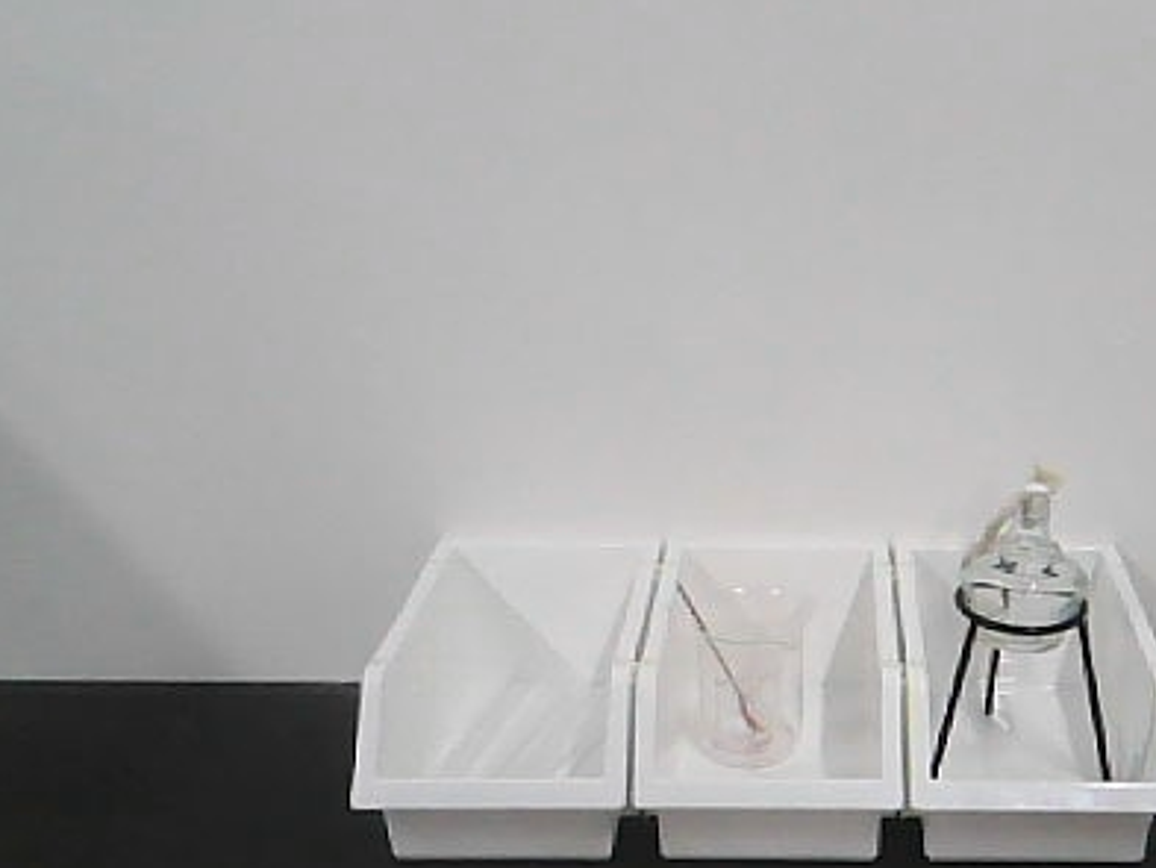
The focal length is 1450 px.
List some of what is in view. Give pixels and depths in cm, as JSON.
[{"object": "glass beaker in bin", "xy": [748, 631], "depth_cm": 101.5}]
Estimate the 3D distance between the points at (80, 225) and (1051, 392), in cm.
63.5
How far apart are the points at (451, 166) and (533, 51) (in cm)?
8.7
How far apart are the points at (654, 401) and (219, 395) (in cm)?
29.3
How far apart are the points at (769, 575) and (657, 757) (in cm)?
14.8
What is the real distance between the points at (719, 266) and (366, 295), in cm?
22.9
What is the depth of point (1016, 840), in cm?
84.6
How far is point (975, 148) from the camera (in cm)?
89.4
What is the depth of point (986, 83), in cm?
88.1
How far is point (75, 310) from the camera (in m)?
0.95
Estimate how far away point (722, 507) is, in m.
1.00
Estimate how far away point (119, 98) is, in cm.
89.4
